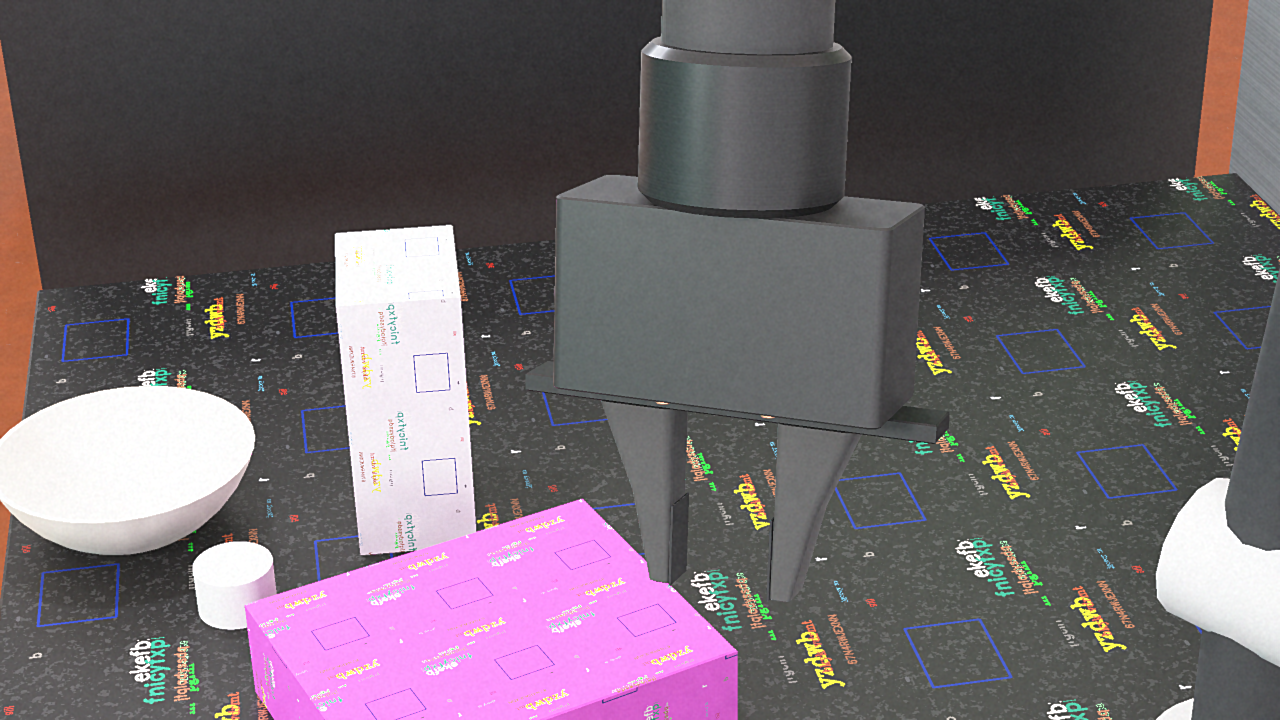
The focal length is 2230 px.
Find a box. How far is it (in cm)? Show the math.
Pixel: (405, 387)
Edges: (345, 394), (466, 386)
Size in the image = sqrt((466 - 345)^2 + (394 - 386)^2) = 121 px
True size ≈ 6.5 cm
Depth = focal length * true size / size in the image = 2230 * 6.5 / 121 = 119.8 cm
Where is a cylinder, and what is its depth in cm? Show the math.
Pixel: (232, 582)
Edges: (230, 543), (240, 628)
Size in the image = sqrt((240 - 230)^2 + (628 - 543)^2) = 86 px
True size ≈ 4.8 cm
Depth = focal length * true size / size in the image = 2230 * 4.8 / 86 = 124.5 cm
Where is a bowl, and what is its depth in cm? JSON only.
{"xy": [124, 467], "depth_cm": 132.7}
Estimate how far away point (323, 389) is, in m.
1.424
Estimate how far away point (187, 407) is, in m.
1.330
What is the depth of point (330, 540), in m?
1.270
